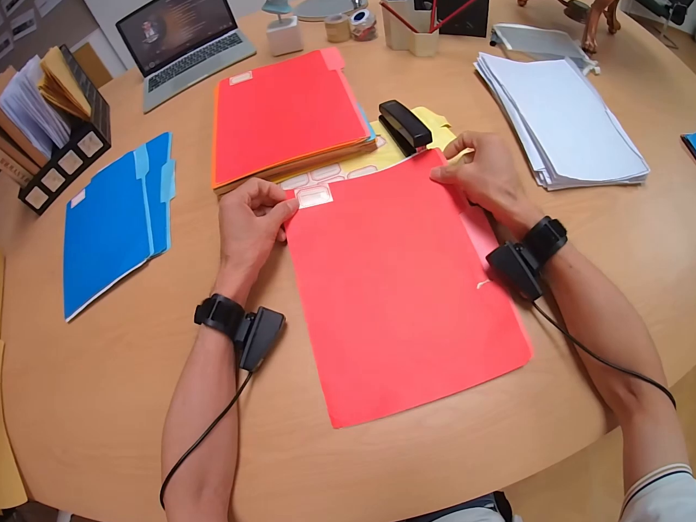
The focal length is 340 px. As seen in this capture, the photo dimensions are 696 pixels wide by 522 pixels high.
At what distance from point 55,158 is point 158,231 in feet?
1.352

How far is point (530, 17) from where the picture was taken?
0.640m

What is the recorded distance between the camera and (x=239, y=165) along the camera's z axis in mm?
449

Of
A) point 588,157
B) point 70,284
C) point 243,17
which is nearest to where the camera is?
point 588,157

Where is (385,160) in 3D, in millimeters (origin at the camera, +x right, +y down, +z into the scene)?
(52, -138, 448)

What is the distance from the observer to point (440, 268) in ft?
1.217

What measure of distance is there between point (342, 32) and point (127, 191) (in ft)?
1.774

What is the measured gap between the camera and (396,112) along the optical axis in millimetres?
443

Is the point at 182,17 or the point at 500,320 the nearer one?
the point at 500,320

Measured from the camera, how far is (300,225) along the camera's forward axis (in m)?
0.418

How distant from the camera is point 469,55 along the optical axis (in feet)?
1.786

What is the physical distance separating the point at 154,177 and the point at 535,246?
0.589m

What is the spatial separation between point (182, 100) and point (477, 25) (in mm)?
660

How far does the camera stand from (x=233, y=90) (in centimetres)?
54.0

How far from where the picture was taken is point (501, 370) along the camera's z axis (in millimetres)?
312

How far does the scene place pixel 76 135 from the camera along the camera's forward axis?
0.529m

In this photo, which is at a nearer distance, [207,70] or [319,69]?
[319,69]

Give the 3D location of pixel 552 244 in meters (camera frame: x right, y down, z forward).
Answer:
(0.205, -0.017, 0.292)

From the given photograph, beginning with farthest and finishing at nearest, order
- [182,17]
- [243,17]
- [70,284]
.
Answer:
[243,17] > [182,17] > [70,284]

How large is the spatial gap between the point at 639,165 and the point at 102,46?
256.1 cm

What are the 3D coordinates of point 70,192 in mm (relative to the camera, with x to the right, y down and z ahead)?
(-622, -154, 551)

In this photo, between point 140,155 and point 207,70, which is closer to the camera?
point 140,155

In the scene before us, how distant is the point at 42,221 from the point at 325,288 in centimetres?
70.6
